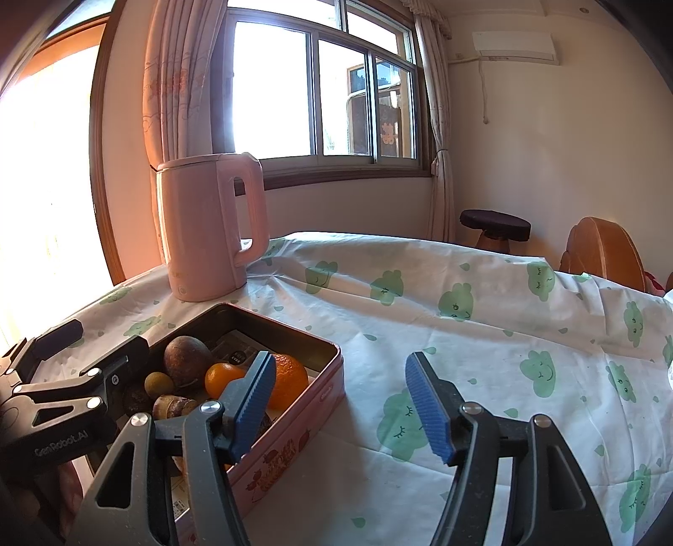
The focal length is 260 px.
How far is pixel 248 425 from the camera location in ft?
0.253

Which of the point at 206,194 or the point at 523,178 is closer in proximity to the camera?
the point at 206,194

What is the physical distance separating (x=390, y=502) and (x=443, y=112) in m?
2.386

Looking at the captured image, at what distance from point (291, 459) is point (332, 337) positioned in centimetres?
14.4

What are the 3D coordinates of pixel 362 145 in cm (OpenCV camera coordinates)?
(16.2, -99.3, 158.4)

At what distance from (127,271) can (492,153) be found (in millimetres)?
2715

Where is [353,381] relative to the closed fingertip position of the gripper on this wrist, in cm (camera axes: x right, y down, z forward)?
(1.1, 4.4, 8.4)

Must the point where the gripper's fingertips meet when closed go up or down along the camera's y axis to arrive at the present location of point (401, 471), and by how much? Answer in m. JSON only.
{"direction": "down", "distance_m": 0.083}

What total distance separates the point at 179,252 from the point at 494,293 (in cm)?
43.5

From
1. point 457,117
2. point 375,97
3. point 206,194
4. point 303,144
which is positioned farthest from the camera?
point 457,117

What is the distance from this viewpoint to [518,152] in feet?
5.300

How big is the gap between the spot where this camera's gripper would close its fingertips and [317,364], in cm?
9.2

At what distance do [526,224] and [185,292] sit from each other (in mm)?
2094

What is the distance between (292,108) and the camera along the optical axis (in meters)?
1.145

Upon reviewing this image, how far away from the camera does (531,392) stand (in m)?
0.172

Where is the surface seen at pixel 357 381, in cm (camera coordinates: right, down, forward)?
(1.6, 8.0, 21.4)

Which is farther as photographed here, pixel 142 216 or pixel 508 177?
pixel 508 177

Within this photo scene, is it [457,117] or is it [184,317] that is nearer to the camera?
[184,317]

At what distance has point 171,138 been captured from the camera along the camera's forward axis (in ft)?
2.171

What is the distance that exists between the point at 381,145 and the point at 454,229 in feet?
3.437

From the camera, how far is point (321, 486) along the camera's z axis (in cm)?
12.9

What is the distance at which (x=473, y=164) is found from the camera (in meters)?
1.950

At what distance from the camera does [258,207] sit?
0.332 m

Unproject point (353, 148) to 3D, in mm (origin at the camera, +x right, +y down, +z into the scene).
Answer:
(97, -945, 1540)

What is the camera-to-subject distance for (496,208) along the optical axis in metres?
1.956

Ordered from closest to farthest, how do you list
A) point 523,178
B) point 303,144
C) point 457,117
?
point 303,144, point 523,178, point 457,117

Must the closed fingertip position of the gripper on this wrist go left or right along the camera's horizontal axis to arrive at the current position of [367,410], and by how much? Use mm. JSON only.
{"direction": "right", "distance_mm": 21}
